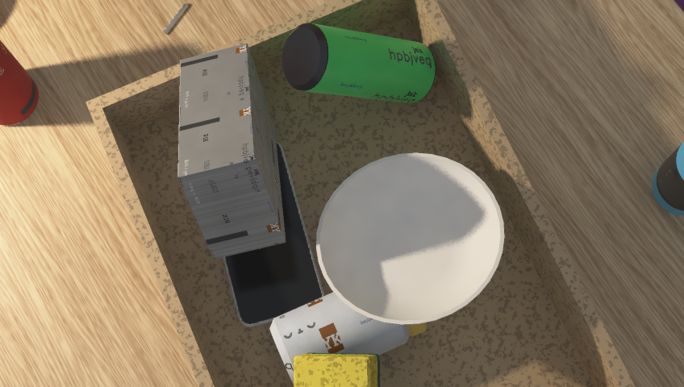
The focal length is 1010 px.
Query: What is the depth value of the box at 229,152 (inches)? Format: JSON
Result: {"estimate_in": 28.7}
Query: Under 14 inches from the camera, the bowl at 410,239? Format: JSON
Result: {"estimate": false}
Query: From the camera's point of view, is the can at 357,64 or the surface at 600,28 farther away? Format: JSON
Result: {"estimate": "surface at 600,28"}
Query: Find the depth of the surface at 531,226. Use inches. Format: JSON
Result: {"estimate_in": 31.8}
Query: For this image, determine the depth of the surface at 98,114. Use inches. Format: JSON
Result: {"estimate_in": 32.5}
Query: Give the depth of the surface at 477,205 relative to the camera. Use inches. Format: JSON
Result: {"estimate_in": 31.2}
